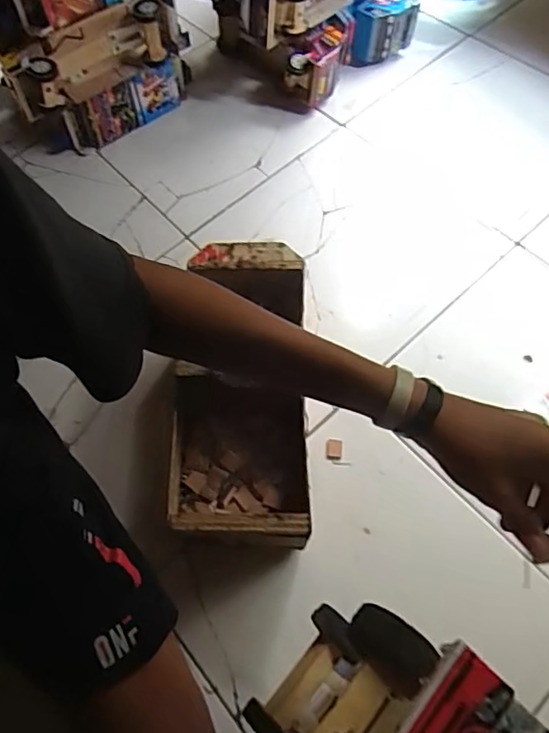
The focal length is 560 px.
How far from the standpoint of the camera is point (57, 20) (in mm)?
787

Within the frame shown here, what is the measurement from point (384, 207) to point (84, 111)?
1.909 ft

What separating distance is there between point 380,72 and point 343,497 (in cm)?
87.9

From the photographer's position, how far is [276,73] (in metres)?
1.10

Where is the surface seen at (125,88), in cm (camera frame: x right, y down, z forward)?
(-28.0, -52.1, 97.2)

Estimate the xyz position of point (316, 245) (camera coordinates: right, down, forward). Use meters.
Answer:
(0.070, -0.211, 0.963)

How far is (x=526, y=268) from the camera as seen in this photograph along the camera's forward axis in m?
0.95

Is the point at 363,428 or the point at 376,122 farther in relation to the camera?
the point at 376,122

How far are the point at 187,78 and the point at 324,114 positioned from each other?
0.972 ft

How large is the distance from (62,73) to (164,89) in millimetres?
219

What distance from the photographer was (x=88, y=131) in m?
1.01

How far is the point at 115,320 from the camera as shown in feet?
1.10

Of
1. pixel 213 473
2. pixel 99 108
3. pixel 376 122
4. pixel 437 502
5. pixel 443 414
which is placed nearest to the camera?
pixel 443 414

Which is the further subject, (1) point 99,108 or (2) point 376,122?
(2) point 376,122

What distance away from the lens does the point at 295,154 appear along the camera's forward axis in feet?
3.42

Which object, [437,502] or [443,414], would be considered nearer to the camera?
[443,414]

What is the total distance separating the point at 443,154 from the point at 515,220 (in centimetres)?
18.7

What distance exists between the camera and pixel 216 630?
72.9 cm

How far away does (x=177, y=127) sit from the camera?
3.525 ft

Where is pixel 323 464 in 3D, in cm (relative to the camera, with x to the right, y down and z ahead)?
(6.5, 13.5, 81.5)

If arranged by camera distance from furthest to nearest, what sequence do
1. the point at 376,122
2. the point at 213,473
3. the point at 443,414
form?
1. the point at 376,122
2. the point at 213,473
3. the point at 443,414

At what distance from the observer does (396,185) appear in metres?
1.02

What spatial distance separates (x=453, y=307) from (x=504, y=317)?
0.08 metres
